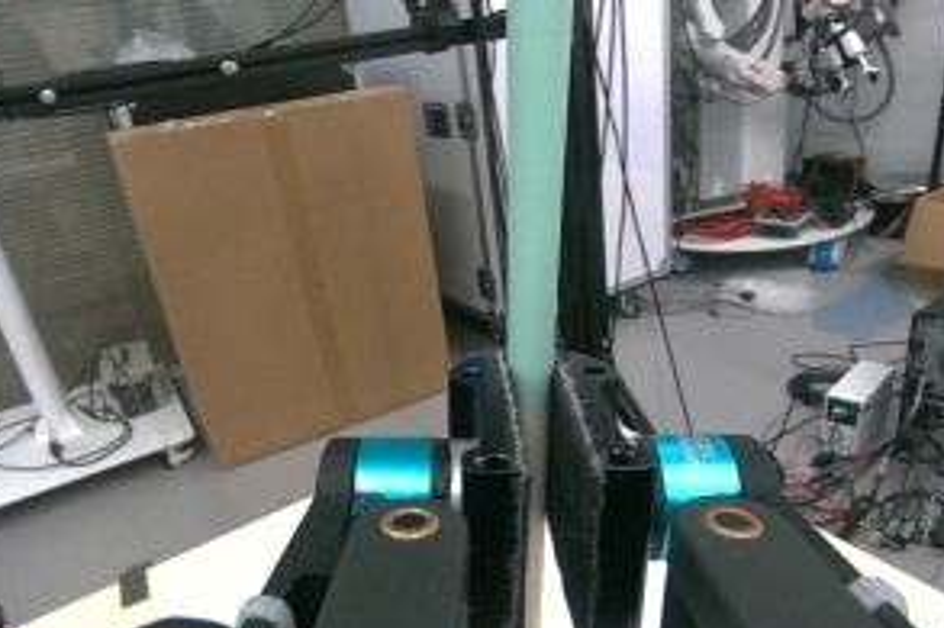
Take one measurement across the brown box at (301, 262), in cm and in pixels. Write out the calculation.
Actual size ≈ 73.6 cm
Edges: (162, 302), (425, 227)
Apparent size = sqrt((425 - 162)^2 + (302 - 227)^2) = 273 px
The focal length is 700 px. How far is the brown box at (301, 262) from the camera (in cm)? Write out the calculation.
Depth = focal length * actual size / apparent size = 700 * 73.6 / 273 = 188.7 cm
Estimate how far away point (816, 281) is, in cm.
262.3
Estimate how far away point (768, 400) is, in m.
1.939
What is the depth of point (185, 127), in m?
1.622
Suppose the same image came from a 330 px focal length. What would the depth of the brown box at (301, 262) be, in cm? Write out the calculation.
Depth = focal length * actual size / apparent size = 330 * 73.6 / 273 = 89.0 cm
